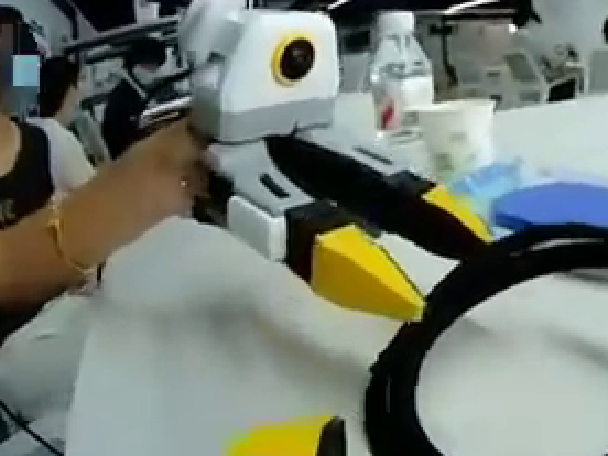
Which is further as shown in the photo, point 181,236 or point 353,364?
point 181,236

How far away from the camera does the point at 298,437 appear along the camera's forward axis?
102 mm

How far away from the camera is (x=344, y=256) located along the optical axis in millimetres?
175

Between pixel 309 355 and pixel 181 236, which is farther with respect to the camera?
pixel 181 236

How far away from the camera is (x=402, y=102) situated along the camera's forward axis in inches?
16.60

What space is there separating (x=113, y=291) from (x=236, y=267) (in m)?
0.120

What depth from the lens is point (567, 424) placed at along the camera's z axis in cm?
13.7

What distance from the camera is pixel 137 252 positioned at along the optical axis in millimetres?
474

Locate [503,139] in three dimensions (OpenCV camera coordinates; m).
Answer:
(0.285, -0.130, 0.627)

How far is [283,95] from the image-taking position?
9.31 inches

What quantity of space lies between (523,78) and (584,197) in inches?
149.29

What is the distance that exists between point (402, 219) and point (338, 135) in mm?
67

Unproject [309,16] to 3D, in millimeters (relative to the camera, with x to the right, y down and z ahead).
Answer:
(-4, -108, 229)

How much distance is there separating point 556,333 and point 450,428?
0.075m

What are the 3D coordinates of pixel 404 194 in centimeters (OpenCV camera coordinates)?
(4.9, -1.6, 22.6)

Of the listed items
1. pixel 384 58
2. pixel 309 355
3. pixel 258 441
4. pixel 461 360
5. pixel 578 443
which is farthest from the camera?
pixel 384 58

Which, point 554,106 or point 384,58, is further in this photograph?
point 554,106

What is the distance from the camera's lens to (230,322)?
28.6cm

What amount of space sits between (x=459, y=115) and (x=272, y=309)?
8.94 inches

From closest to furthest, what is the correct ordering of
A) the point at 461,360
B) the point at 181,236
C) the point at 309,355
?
1. the point at 461,360
2. the point at 309,355
3. the point at 181,236

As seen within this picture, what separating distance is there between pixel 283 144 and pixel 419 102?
215mm

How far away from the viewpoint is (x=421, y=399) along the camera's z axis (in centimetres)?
17.8

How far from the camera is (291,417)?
18.9 centimetres
